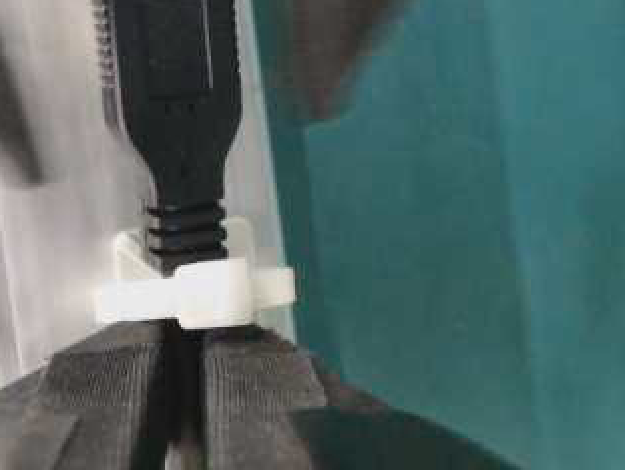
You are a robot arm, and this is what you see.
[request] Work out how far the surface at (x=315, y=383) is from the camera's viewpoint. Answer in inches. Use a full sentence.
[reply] The surface at (x=315, y=383) is at a depth of 4.6 inches.
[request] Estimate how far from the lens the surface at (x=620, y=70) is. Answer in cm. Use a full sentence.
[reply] From where the picture was taken, the surface at (x=620, y=70) is about 22.9 centimetres away.
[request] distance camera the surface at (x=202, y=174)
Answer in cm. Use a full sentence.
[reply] Along the camera's viewing axis, the surface at (x=202, y=174) is 13.1 centimetres out.
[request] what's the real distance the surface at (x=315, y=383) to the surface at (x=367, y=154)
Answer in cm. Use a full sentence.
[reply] From the surface at (x=315, y=383) to the surface at (x=367, y=154) it is 11.0 centimetres.
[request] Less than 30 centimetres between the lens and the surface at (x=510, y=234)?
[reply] Yes.
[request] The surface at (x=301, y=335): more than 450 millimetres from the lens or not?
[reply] No.
